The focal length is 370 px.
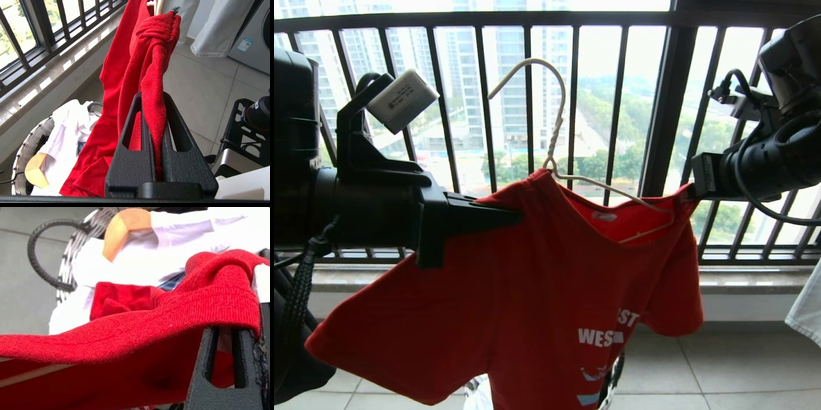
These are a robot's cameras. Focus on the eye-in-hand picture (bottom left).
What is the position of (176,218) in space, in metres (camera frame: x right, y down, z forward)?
(0.071, -0.155, 0.634)

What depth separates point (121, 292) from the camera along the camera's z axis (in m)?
0.64

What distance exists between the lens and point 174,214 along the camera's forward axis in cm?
63.9

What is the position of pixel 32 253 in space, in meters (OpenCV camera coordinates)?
(-0.170, -0.097, 0.686)

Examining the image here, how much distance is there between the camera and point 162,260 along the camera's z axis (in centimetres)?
65.6

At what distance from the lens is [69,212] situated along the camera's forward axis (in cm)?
113.0

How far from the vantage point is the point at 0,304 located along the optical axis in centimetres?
117.2

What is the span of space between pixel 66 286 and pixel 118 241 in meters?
0.13

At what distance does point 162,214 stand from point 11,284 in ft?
2.15

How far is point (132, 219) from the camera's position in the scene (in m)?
0.67

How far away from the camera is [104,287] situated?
0.65m

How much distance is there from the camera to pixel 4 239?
1199 millimetres

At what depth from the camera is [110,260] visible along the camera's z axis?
68.5 centimetres

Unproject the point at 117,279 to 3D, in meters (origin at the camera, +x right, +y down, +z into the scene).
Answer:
(-0.027, -0.051, 0.669)
